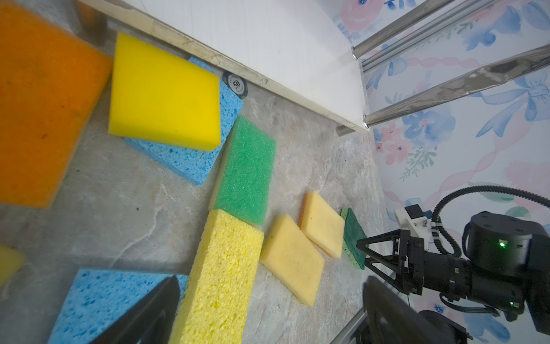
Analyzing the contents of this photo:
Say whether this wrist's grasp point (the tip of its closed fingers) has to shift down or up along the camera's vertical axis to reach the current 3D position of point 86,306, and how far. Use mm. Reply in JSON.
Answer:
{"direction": "down", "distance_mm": 29}

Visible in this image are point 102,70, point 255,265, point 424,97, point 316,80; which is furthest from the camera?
point 424,97

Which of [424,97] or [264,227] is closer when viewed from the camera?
[264,227]

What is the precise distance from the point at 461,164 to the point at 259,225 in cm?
68.7

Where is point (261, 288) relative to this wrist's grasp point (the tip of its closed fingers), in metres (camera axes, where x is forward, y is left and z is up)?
(0.152, 0.011, -0.082)

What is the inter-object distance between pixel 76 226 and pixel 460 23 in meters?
0.990

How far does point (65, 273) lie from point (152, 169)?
0.090 meters

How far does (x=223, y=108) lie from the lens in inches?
9.10

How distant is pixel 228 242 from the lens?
0.651ft

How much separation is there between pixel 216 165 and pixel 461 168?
2.388ft

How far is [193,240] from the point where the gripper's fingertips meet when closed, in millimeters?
130

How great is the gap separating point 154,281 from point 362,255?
16.22 inches

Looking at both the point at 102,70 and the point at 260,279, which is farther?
the point at 260,279

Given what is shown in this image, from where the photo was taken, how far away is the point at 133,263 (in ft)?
0.525

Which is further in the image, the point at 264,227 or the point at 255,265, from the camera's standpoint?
the point at 264,227

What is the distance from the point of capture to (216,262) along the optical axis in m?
0.184

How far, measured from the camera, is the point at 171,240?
0.183 metres

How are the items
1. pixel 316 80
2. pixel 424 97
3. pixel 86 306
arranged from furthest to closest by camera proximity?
pixel 424 97, pixel 316 80, pixel 86 306

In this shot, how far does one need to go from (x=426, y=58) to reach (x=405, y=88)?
0.098 metres

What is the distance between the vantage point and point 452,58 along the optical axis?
60.9 cm

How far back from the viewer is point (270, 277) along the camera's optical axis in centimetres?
26.0

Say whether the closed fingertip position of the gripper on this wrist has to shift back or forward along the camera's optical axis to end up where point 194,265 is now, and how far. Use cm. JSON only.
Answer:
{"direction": "forward", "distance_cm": 8.3}

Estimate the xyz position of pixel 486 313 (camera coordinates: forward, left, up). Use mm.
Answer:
(282, -318, -187)

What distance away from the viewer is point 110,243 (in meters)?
0.152

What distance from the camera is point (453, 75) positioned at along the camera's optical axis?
60.7 centimetres

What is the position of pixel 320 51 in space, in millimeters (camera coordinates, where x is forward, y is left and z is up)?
(328, -85, 199)

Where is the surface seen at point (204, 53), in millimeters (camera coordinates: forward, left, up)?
(173, 59, 103)
